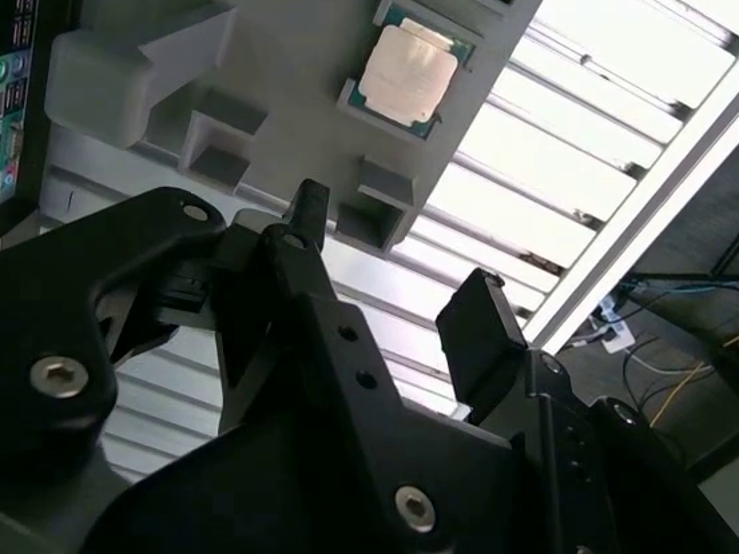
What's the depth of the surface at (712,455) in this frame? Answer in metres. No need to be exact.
1.61
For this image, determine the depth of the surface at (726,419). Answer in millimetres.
1535
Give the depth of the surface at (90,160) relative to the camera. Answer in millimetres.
325
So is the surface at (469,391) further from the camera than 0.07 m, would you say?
Yes
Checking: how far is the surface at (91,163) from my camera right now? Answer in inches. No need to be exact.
13
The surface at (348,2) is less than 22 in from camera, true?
Yes
